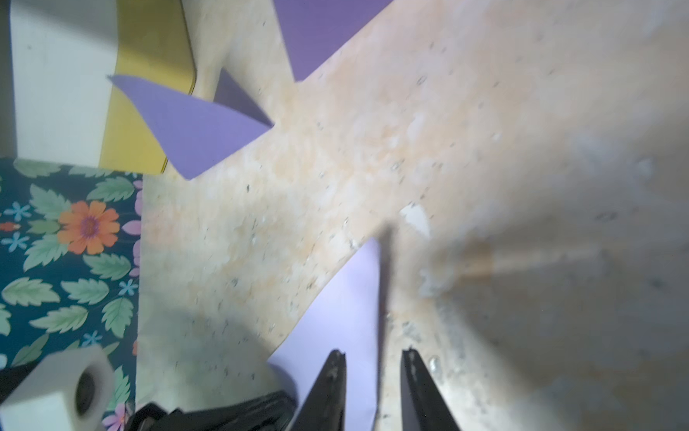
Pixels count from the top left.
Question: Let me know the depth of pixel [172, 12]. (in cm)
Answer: 40.8 cm

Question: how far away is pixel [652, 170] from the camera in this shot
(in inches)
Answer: 2.7 in

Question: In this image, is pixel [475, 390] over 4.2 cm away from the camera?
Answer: Yes

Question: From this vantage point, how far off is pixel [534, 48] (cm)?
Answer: 9.2 cm

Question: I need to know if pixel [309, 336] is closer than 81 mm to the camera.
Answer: No

